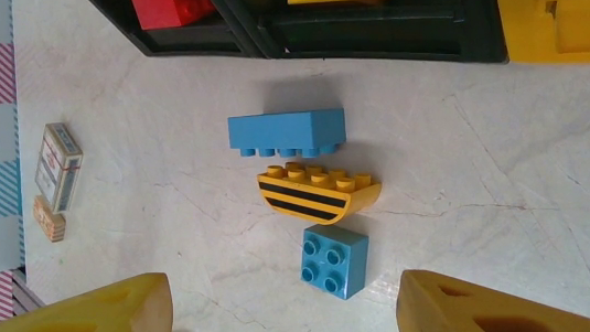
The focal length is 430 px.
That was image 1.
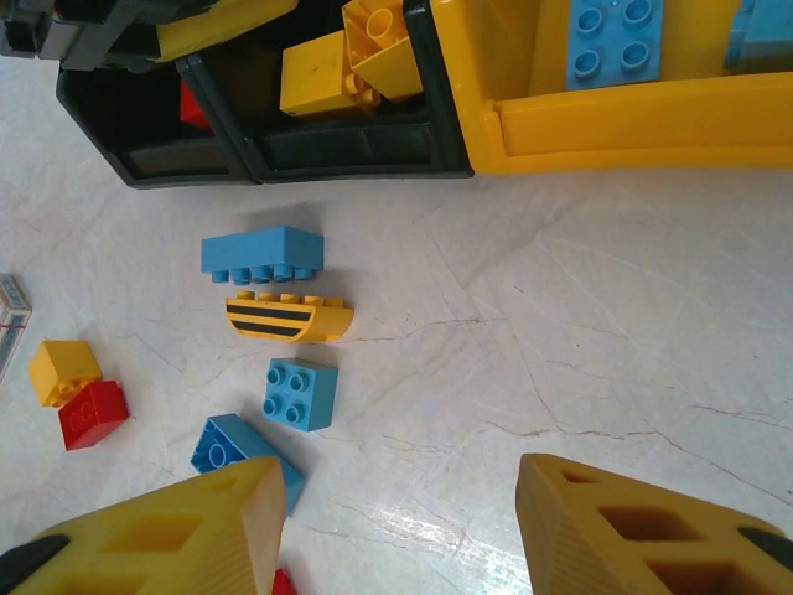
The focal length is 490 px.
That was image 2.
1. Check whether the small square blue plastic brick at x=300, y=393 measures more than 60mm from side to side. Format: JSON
{"estimate": false}
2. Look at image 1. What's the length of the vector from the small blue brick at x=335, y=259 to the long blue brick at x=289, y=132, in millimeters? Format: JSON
{"estimate_mm": 73}
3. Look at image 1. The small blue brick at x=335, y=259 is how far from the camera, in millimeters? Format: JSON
{"estimate_mm": 235}
